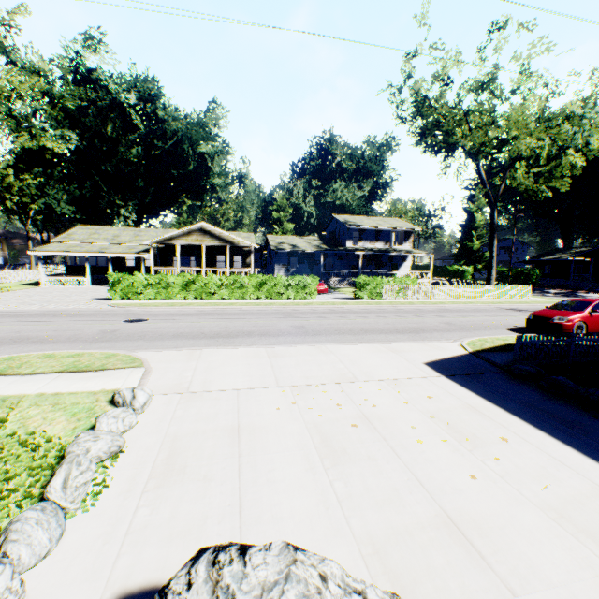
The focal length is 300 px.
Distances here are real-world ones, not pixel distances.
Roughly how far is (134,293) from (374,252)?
2741 cm

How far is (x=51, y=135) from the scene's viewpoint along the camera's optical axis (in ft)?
152

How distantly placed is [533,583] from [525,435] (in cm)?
318

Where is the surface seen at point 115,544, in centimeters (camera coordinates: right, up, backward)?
(-198, -264, -323)

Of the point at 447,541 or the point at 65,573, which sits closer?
the point at 65,573

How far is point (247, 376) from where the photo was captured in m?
7.88

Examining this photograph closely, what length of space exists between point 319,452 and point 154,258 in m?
35.2

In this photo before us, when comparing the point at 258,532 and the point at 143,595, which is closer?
the point at 143,595

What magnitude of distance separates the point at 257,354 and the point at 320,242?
1399 inches

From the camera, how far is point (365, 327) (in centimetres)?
1434

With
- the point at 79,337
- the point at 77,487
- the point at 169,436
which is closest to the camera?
the point at 77,487

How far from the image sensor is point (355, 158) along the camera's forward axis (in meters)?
61.2

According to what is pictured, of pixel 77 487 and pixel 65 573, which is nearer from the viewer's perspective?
pixel 65 573

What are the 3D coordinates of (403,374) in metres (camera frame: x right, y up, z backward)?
(2.90, -2.10, -8.34)

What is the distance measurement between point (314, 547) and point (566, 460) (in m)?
4.44

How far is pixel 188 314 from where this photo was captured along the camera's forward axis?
16.5 meters

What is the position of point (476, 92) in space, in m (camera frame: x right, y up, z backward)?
(13.37, 15.63, -22.58)

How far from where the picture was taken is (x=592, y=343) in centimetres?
954

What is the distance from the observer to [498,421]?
5.97 metres

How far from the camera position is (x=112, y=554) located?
3121mm

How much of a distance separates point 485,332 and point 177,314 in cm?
1569

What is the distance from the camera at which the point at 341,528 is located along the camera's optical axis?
3.49m

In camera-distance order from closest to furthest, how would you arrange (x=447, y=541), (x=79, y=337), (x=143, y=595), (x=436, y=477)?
(x=143, y=595)
(x=447, y=541)
(x=436, y=477)
(x=79, y=337)
